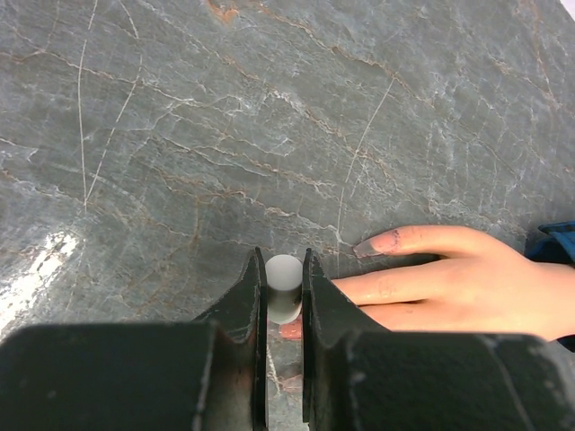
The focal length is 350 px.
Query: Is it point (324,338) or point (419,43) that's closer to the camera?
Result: Point (324,338), by the look of it.
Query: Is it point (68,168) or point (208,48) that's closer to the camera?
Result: Point (68,168), by the look of it.
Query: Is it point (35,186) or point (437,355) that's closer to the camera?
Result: Point (437,355), by the look of it.
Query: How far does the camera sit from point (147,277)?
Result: Its depth is about 156 mm.
